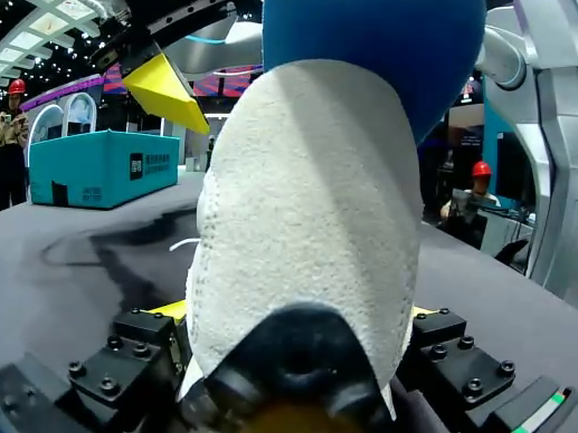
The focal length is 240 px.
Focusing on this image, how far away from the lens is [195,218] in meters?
0.345

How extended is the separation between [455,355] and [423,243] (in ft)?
0.960

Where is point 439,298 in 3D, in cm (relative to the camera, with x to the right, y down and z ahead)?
(12.9, 7.1, 16.4)

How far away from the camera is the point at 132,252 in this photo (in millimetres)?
207

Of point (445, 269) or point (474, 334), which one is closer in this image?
point (474, 334)

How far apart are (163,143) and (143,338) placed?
601mm

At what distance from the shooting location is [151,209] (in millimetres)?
376

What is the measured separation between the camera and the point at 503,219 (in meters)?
0.751

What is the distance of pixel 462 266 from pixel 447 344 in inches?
9.15

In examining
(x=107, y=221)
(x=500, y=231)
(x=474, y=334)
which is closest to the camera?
(x=474, y=334)

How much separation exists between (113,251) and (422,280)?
31.8 cm

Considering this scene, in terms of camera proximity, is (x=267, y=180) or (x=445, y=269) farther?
(x=445, y=269)

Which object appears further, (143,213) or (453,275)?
(143,213)

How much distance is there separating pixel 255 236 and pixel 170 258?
7.73 inches

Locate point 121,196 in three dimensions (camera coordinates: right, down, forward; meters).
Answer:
(-0.325, -0.037, 0.373)

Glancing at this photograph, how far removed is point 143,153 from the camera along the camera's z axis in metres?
0.444

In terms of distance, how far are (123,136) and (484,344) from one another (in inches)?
22.21

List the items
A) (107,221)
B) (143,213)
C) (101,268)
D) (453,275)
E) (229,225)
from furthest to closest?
(143,213), (107,221), (453,275), (101,268), (229,225)

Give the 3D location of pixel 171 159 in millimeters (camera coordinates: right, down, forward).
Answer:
(-336, -163, 603)

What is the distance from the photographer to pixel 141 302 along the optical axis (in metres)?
0.136

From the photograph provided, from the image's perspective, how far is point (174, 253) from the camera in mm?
220

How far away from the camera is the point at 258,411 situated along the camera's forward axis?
0.126 ft

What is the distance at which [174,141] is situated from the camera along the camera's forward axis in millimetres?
605
